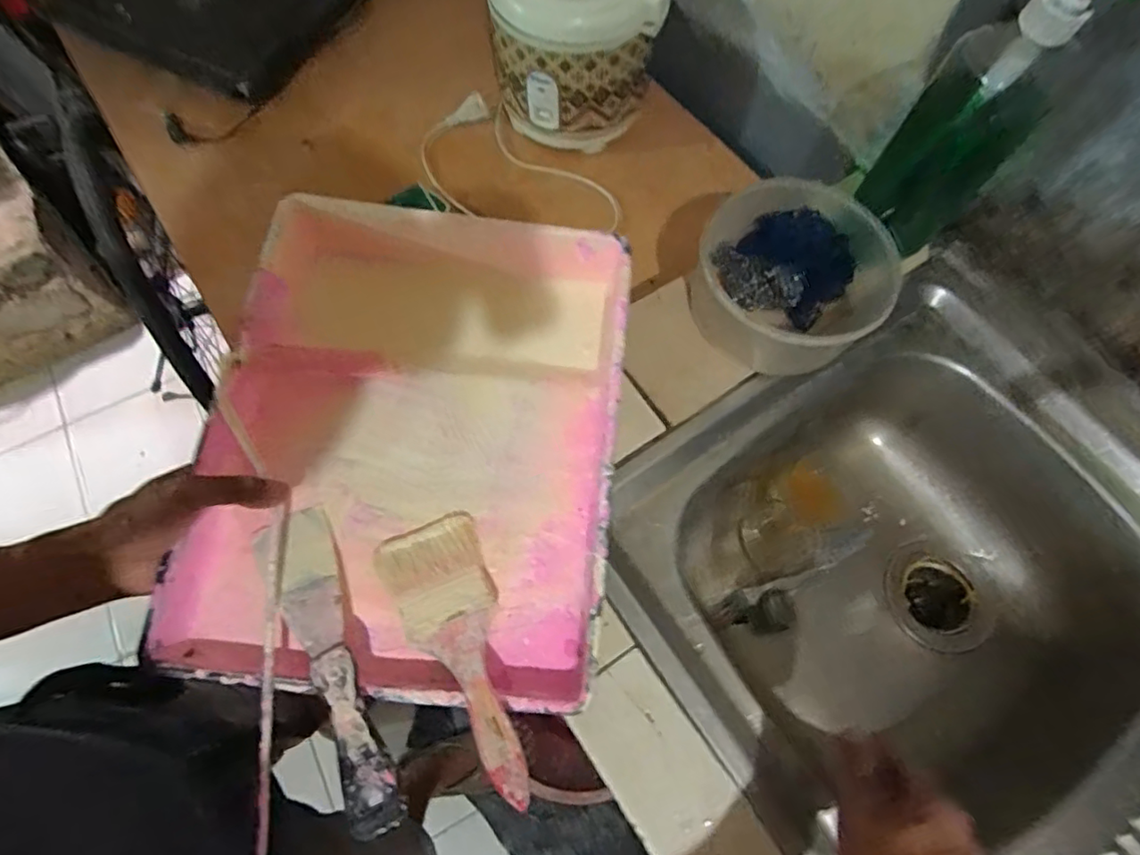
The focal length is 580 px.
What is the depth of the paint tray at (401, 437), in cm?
43.4
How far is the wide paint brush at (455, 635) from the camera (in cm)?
35.2
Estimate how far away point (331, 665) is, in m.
0.331
